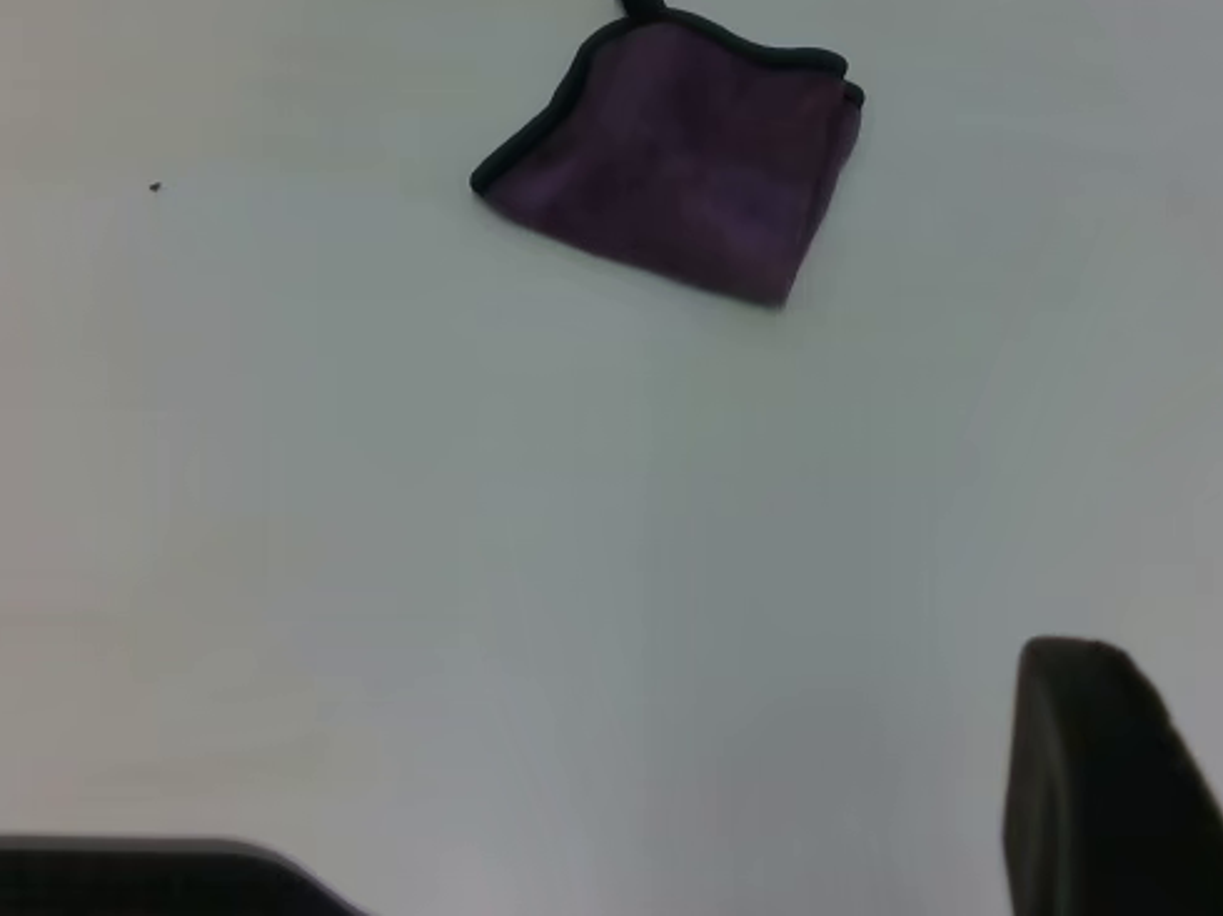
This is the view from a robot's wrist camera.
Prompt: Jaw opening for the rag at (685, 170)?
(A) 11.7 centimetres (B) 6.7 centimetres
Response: A

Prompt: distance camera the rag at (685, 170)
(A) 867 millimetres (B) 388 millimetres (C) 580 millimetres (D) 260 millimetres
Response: C

